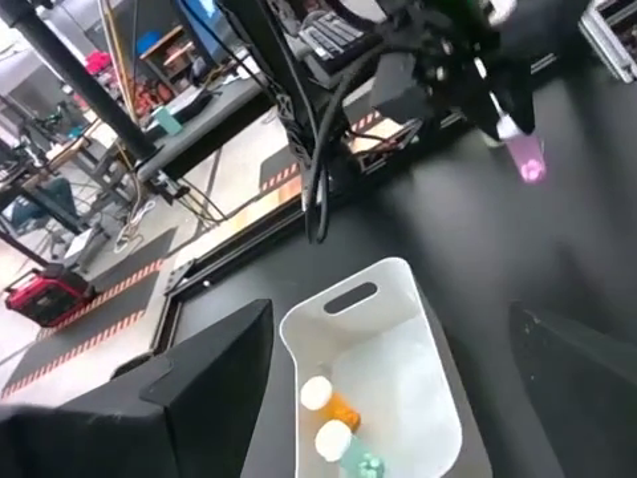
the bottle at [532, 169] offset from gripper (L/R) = Right: 14.9 cm
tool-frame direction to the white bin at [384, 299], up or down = Down
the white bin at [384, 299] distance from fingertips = 30.7 cm
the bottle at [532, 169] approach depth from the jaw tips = 28.7 cm
